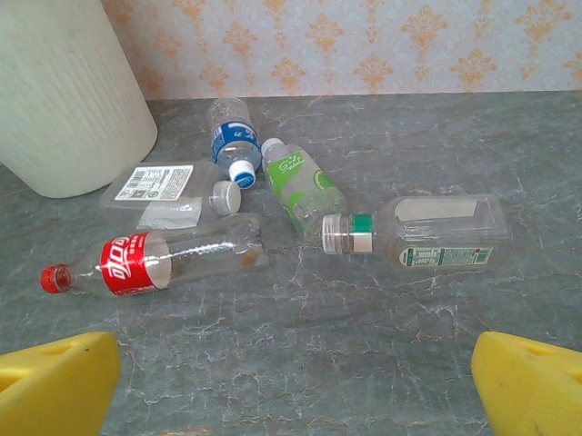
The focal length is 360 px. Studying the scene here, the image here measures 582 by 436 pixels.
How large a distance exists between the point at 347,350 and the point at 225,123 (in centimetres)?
32.0

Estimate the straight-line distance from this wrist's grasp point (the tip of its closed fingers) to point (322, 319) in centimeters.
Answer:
24.8

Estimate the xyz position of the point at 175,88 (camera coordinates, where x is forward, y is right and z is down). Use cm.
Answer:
(68.7, -23.2, -24.6)

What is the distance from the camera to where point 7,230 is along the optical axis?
50.8 cm

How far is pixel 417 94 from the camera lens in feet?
1.815

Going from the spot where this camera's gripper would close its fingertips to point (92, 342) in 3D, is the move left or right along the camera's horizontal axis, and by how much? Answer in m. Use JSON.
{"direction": "left", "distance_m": 0.048}

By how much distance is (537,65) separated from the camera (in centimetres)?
48.6

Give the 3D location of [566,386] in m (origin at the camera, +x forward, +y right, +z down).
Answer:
(0.064, 0.049, 0.031)

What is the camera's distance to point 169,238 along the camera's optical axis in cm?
36.7

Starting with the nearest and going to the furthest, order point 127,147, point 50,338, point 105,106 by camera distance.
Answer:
point 50,338, point 105,106, point 127,147

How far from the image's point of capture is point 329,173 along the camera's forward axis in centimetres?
46.7

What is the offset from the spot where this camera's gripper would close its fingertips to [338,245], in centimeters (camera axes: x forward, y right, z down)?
(24.9, 4.2, -0.6)

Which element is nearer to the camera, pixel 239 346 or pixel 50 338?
pixel 239 346

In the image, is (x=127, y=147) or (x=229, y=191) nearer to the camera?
(x=229, y=191)

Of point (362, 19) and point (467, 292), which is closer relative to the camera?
point (467, 292)

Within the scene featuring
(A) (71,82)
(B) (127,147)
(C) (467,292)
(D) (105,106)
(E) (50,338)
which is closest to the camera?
(C) (467,292)

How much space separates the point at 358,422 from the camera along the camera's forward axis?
27.0 centimetres

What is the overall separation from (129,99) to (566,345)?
58.6 cm

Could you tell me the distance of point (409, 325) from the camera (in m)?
0.314

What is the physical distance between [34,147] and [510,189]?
1.930 ft

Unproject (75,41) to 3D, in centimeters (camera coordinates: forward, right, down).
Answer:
(42.1, -26.3, -20.8)

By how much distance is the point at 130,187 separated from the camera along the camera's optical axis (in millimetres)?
435

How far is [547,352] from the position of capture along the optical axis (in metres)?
0.077

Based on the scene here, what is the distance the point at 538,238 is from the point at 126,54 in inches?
28.14

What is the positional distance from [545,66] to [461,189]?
24.3 cm

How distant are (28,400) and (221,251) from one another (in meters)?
0.301

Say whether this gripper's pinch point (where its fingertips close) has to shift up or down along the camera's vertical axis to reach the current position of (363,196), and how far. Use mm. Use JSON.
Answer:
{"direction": "up", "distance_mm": 57}
